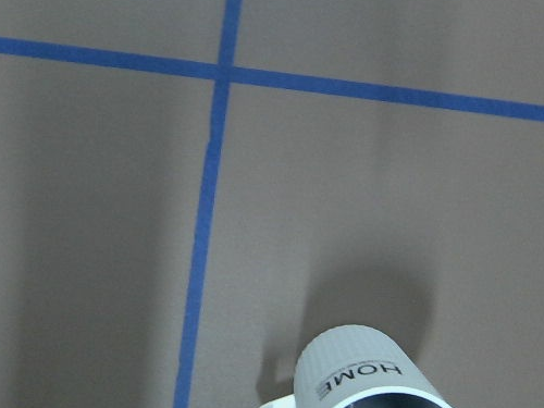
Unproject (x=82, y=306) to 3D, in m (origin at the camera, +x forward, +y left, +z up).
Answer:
(0.328, 0.125, -0.067)

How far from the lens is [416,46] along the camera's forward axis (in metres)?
0.32

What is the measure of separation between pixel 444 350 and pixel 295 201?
5.53 inches

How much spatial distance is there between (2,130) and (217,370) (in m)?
0.21

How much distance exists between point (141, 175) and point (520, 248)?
249 millimetres

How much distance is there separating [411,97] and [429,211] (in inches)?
2.90

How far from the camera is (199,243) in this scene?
12.82 inches

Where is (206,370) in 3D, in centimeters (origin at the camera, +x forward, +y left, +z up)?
(33.5, 4.4, -11.1)

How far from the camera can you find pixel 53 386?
0.33 metres

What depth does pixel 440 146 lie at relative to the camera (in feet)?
1.06

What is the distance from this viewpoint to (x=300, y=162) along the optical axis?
0.32m

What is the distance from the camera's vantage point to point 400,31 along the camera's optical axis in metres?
0.32

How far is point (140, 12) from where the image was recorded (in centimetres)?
30.9

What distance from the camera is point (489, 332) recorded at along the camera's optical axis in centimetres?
33.8

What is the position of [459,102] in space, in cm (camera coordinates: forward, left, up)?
(32.1, -11.8, 6.4)

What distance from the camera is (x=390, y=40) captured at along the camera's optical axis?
0.32 m

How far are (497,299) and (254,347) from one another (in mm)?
163
